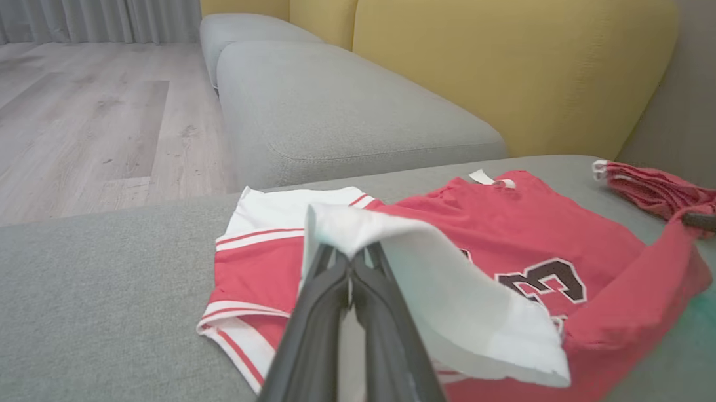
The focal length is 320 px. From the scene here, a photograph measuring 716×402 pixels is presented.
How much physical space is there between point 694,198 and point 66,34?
3.964 metres

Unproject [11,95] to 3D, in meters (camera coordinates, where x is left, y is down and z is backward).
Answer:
(1.773, -0.541, -1.493)

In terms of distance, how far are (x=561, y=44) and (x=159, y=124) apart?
1478mm

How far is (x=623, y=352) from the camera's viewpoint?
198mm

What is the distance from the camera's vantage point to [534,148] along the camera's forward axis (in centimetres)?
73.7

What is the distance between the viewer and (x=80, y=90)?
1.655m

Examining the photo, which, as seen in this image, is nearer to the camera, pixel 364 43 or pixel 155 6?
pixel 364 43

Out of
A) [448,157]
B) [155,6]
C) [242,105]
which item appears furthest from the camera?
[155,6]

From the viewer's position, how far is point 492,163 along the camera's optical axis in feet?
1.719

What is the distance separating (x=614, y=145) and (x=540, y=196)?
571mm

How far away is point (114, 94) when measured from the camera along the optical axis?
162.7 cm

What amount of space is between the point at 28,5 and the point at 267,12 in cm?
206.5

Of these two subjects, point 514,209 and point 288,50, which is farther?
point 288,50

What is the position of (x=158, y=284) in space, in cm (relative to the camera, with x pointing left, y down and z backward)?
(15.0, 6.3, -23.3)

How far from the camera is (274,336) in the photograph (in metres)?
0.203

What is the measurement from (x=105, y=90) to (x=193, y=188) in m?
1.242

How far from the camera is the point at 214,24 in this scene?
1791 millimetres

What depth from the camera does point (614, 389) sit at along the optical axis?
205 mm

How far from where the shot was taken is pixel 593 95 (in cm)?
65.2

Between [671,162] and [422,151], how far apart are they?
620 millimetres

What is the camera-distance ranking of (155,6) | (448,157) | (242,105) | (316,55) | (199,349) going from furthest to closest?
(155,6)
(316,55)
(242,105)
(448,157)
(199,349)

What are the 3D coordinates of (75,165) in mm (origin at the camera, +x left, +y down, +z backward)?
(968, -123, -1036)

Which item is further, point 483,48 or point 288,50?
point 288,50
